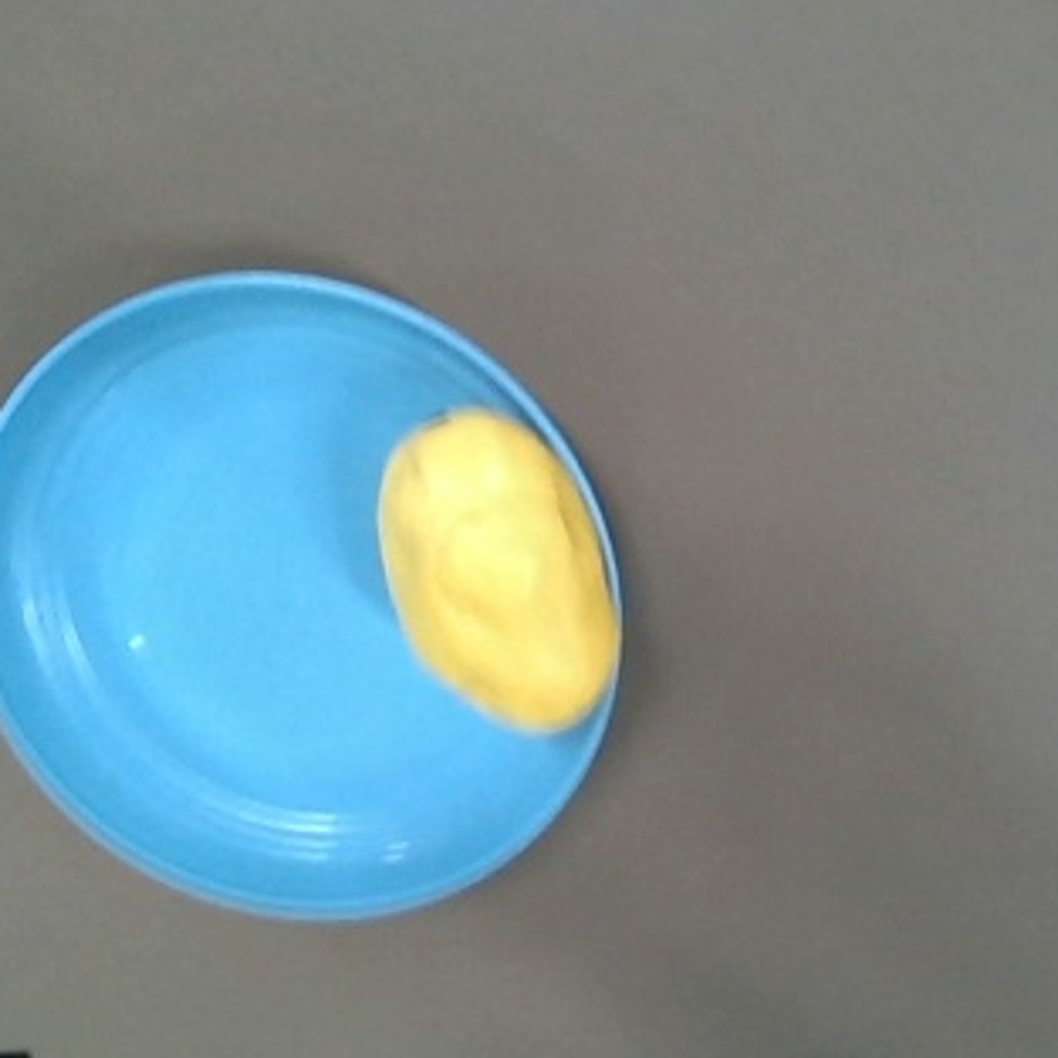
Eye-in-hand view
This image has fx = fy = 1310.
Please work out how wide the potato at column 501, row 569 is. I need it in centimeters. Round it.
approx. 5 cm

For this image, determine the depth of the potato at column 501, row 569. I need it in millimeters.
approx. 328 mm

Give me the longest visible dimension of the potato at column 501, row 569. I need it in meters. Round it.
approx. 0.09 m

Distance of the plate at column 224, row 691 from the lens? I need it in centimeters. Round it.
approx. 40 cm

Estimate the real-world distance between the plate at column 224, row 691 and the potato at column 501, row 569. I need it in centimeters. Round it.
approx. 12 cm

